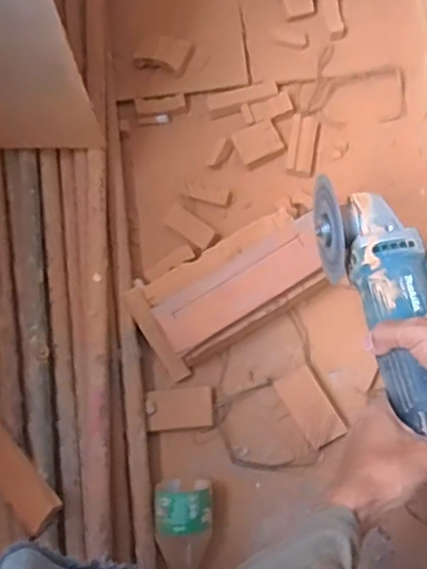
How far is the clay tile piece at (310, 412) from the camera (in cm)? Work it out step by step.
Edge pixels: (289, 372), (332, 443)
True span ≈ 9.5 cm
Span in pixels = √((332 - 289)² + (443 - 372)²) = 83 px
Focal length ≈ 630 px
Depth = focal length × true span / span in pixels = 630 × 9.5 / 83 = 72.1 cm
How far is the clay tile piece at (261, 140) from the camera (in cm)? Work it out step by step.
Edge pixels: (237, 154), (279, 132)
True span ≈ 5.9 cm
Span in pixels = √((279 - 237)² + (154 - 132)²) = 47 px
Depth = focal length × true span / span in pixels = 630 × 5.9 / 47 = 79.1 cm
